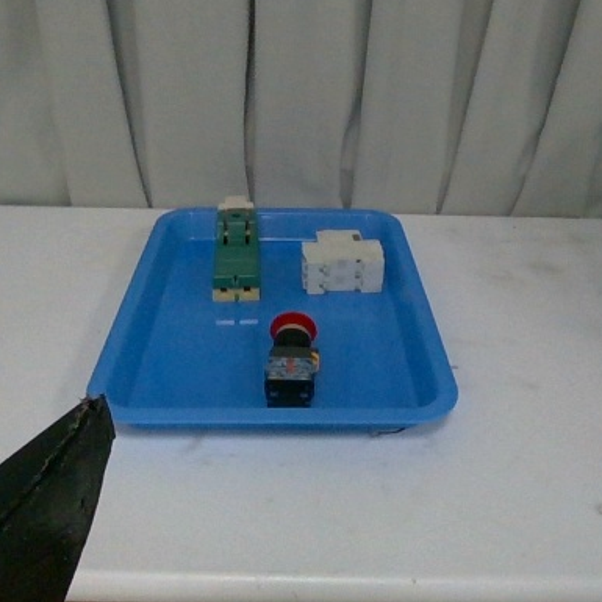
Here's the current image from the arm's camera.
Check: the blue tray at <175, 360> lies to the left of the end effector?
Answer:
yes
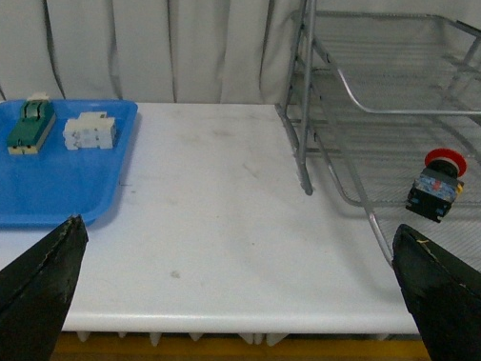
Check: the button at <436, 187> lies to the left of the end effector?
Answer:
no
